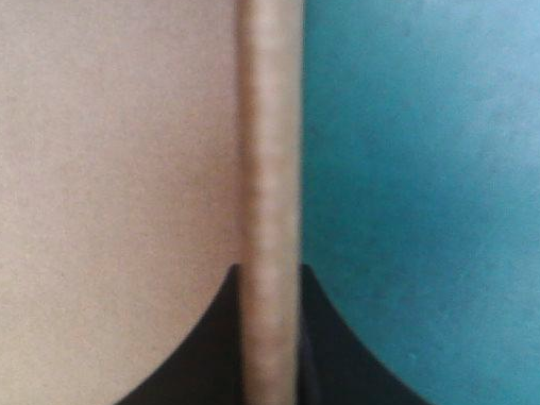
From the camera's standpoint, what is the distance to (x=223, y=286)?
108 millimetres

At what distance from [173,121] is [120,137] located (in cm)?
1.8

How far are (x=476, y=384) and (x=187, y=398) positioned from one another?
0.118 meters

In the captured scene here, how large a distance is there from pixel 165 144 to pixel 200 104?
1.7cm

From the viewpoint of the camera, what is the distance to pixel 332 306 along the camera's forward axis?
0.328 ft

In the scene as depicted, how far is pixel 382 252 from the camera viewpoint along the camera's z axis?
6.17 inches

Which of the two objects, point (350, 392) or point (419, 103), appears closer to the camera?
point (350, 392)

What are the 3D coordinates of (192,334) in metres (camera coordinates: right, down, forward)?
(-0.013, 0.022, 0.090)

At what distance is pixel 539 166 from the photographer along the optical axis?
140 mm

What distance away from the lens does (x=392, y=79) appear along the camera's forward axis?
0.140 meters

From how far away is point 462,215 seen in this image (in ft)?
0.487

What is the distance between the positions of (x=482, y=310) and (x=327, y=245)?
0.155 feet

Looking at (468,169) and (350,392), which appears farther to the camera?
(468,169)

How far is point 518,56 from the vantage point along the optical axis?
13.2 cm

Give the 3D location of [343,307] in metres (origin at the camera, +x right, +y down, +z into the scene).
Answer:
(0.023, 0.032, 0.164)

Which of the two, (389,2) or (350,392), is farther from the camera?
(389,2)

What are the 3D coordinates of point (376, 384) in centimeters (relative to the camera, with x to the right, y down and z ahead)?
(1.5, 2.5, 7.6)

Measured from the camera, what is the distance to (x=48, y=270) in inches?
6.99

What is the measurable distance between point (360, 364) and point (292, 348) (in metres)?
0.012

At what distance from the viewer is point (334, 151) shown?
15.0 cm

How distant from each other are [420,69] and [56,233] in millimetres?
123
